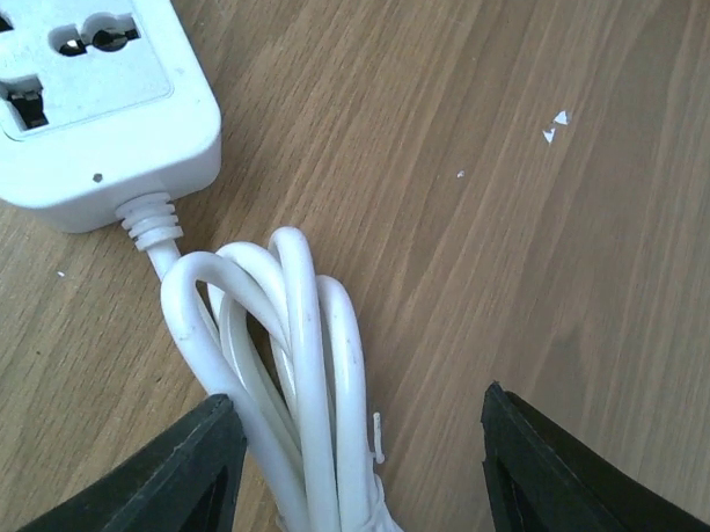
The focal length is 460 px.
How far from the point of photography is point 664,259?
18.5 centimetres

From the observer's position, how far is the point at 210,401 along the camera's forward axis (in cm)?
8.6

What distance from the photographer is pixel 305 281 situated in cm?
9.3

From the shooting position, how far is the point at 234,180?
0.434ft

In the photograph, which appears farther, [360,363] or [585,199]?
[585,199]

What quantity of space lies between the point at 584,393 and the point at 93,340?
0.164m

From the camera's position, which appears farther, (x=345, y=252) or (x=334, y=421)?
(x=345, y=252)

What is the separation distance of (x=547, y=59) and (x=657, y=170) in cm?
6.8

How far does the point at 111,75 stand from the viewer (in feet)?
0.311

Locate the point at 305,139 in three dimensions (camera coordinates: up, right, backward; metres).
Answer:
(0.039, -0.015, -0.140)

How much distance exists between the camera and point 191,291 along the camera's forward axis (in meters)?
0.088

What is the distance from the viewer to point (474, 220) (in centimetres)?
15.7

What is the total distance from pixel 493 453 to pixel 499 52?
0.465 feet

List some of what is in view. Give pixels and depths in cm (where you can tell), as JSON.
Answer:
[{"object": "bundled white cable", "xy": [301, 365]}, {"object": "white socket block", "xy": [93, 87], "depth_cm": 9.4}]

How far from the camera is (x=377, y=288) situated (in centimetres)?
14.4

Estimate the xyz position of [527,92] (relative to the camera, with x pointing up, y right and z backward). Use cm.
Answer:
(6.5, 6.5, -16.8)

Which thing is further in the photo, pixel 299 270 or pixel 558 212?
pixel 558 212

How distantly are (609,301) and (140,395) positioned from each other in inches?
6.53
